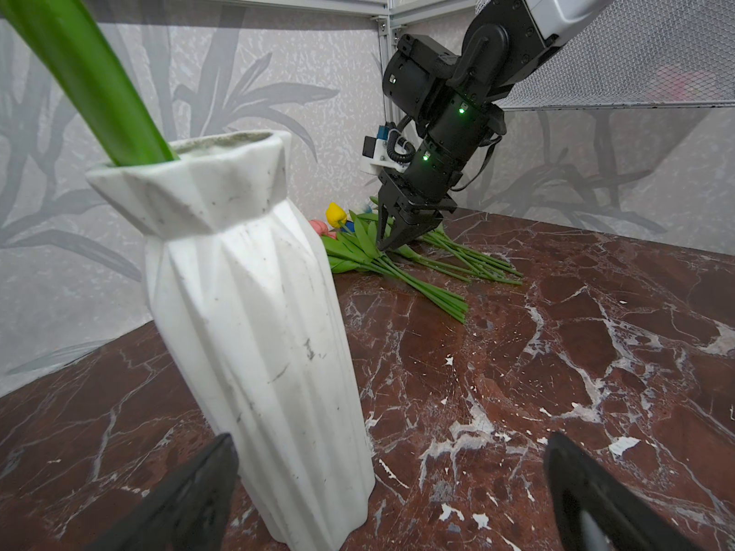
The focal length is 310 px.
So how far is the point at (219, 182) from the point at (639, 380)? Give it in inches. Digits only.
15.0
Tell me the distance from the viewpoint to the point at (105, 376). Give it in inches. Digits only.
15.6
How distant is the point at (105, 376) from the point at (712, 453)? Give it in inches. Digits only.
23.9
